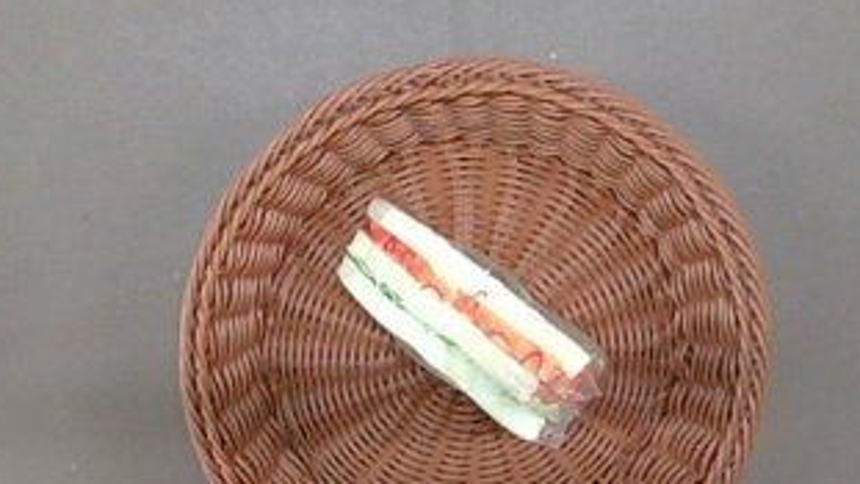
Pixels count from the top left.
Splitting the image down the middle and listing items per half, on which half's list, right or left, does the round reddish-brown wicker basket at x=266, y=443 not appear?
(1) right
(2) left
(1) right

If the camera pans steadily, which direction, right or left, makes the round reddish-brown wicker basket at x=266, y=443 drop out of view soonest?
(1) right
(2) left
(1) right

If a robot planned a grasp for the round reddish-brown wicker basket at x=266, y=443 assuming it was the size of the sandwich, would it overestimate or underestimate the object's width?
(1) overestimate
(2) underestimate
(2) underestimate

